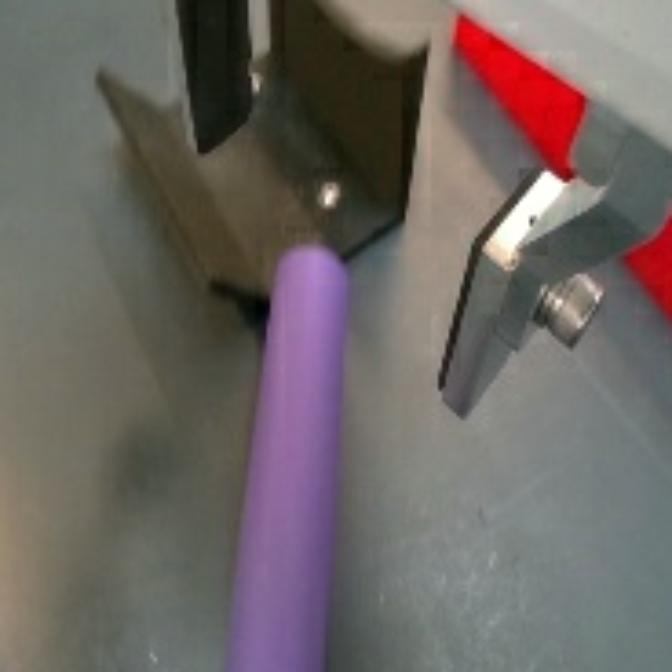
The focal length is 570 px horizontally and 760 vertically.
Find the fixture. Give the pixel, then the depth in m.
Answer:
(304, 133), 0.299 m

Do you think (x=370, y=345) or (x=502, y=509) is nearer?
(x=502, y=509)

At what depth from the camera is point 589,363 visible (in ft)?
0.826

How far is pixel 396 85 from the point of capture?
0.240m

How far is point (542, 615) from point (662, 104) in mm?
173

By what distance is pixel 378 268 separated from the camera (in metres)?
0.271

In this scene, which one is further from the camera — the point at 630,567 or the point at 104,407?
the point at 104,407

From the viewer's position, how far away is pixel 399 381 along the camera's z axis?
0.245m

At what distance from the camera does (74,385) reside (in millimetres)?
240

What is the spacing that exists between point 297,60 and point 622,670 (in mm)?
254

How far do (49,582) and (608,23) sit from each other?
21.7cm

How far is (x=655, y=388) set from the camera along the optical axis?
247 mm

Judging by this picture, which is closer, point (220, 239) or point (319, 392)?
point (319, 392)

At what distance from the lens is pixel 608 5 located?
0.065 meters

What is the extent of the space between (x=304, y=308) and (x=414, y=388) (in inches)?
2.21

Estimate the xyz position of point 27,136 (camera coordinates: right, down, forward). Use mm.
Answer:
(-171, -83, 305)

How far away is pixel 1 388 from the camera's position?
23.8cm

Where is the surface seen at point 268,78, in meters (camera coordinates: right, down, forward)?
(-0.038, -0.108, 0.318)
